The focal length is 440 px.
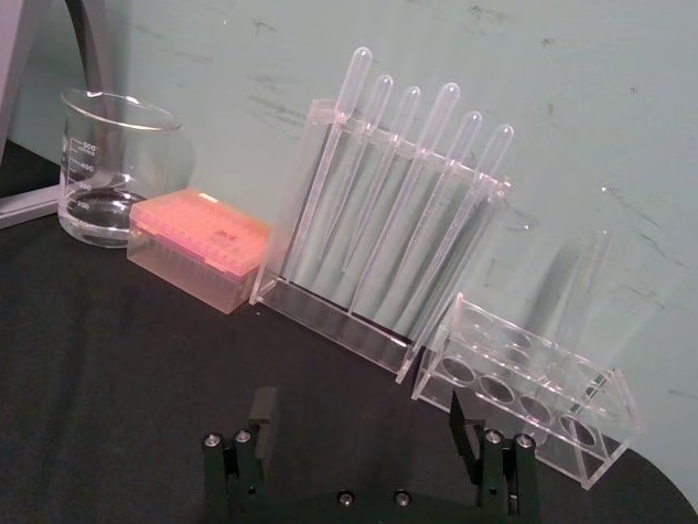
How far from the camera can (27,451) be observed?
8.58 inches

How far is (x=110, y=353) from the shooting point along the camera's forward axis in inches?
11.37

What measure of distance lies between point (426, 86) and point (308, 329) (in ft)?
0.75

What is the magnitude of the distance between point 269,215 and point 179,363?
0.18 meters

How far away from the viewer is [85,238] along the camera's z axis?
0.38 metres

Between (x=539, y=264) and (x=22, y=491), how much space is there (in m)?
0.38

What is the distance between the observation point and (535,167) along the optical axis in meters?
0.35

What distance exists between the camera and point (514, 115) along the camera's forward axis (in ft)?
1.11

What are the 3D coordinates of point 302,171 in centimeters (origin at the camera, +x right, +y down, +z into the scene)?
(-4.3, -8.5, 40.6)

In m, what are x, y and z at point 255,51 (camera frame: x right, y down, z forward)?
(-0.083, -0.187, 0.384)

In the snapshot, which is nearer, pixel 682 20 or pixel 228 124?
pixel 682 20

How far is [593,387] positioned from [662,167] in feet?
0.66

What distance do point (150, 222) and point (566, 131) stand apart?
0.34 metres

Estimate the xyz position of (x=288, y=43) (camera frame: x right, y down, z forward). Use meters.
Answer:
(-0.052, -0.189, 0.373)

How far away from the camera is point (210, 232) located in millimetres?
373

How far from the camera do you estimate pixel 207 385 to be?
0.968 ft

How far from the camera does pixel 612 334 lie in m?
0.38

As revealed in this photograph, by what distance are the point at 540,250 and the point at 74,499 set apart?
0.36m

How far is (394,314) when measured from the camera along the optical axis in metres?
0.43

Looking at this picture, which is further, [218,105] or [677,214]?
[218,105]

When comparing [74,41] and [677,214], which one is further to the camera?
[74,41]
